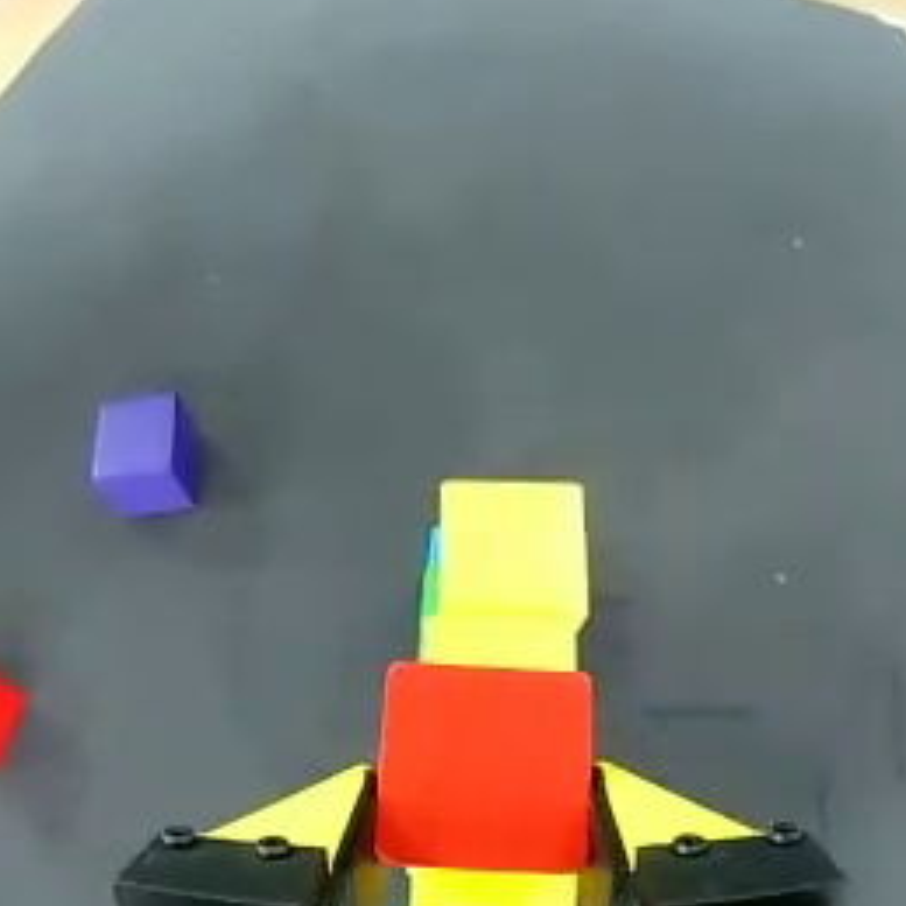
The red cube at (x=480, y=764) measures 3.1 cm across.
